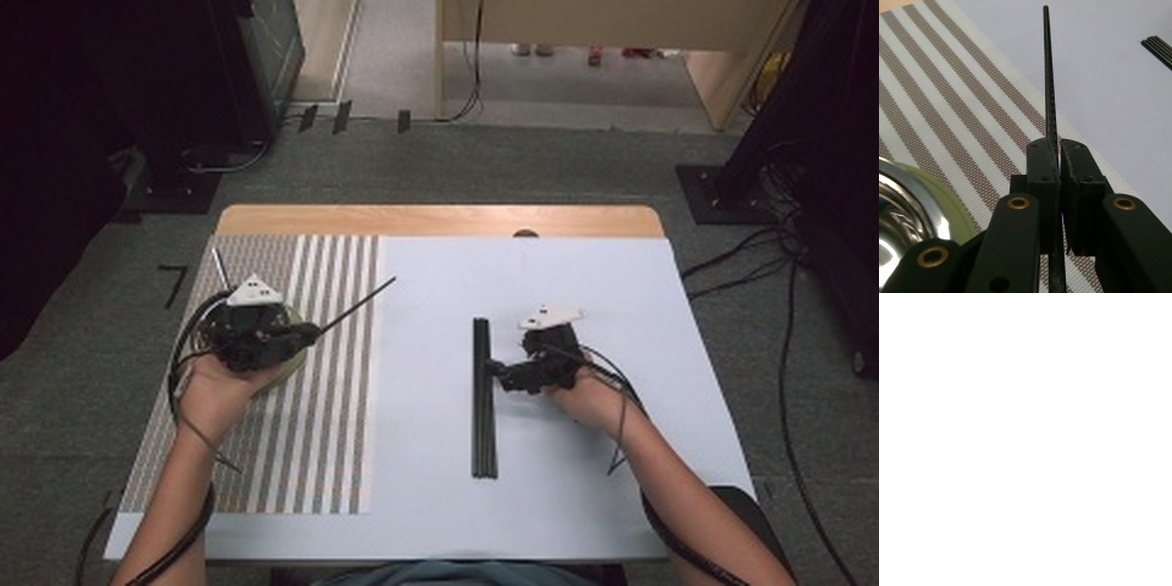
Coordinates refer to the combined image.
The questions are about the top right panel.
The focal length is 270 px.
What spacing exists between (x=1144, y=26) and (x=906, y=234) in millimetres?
317

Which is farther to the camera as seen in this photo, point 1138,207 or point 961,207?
point 961,207

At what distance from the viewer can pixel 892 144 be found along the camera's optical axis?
19.7cm

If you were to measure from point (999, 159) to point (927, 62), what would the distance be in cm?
11.6

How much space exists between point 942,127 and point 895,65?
3.14 inches

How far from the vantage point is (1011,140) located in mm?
209

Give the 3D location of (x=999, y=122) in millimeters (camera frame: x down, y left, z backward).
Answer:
(-19, 21, -215)

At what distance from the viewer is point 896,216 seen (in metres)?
0.148

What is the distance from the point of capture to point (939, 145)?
0.200 m

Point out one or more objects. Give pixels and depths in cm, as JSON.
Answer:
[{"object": "striped placemat", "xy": [895, 92], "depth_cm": 22.0}]

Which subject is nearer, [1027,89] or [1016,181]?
[1016,181]

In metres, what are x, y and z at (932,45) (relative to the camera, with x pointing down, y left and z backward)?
(-0.095, 0.088, -0.250)

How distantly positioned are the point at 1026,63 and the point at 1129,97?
102 millimetres

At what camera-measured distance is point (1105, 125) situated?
0.226m

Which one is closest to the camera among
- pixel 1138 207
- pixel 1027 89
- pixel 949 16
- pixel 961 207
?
pixel 1138 207

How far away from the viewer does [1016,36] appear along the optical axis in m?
0.269

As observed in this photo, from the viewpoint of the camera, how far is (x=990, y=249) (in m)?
0.055

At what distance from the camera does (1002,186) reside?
190 millimetres
